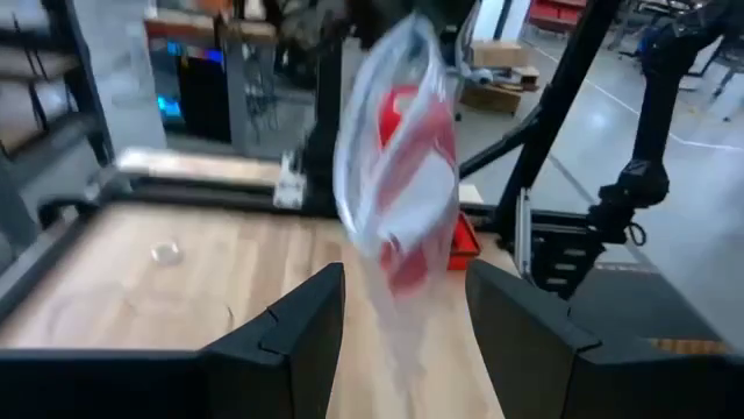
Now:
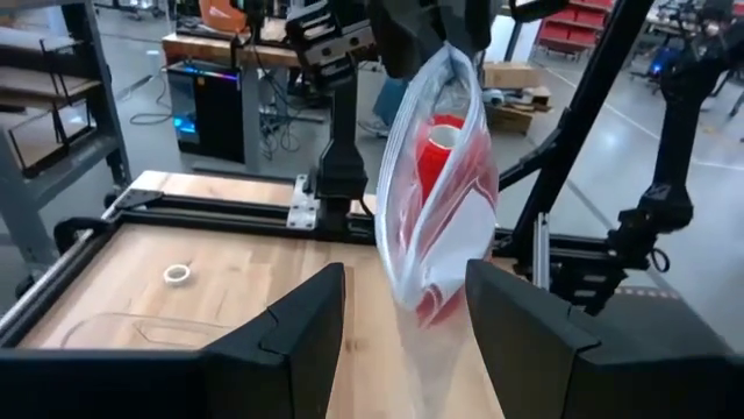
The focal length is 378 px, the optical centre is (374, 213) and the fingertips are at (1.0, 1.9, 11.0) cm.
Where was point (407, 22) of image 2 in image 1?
out of view
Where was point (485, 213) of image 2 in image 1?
[444, 172]
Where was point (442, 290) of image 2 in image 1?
[401, 241]
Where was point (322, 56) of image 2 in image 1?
[298, 29]
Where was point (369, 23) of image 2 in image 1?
out of view
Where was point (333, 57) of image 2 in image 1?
[308, 30]
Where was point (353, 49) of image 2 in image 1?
[329, 22]
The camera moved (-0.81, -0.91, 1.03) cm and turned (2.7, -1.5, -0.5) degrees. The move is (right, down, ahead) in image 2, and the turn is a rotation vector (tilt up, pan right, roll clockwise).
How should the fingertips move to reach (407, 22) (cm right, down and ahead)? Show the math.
In image 1: out of view, so can't triangulate
Depth ≈ 21.2 cm
Right of the camera = (x - centre x) × depth / focal length = (407 - 374) × 21.2 / 378 = 1.9 cm
Down from the camera = (y - centre y) × depth / focal length = (22 - 213) × 21.2 / 378 = -10.7 cm
Offset = (right, down, depth) - fingertips = (1.9, -10.7, 21.2) - (1.0, 1.9, 11.0) = (0.9, -12.6, 10.2) cm
Between the fingers? no
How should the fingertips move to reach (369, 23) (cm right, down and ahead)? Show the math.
In image 1: out of view, so can't triangulate
Depth ≈ 24.4 cm
Right of the camera = (x - centre x) × depth / focal length = (369 - 374) × 24.4 / 378 = -0.3 cm
Down from the camera = (y - centre y) × depth / focal length = (23 - 213) × 24.4 / 378 = -12.3 cm
Offset = (right, down, depth) - fingertips = (-0.3, -12.3, 24.4) - (1.0, 1.9, 11.0) = (-1.3, -14.2, 13.4) cm
Between the fingers? no
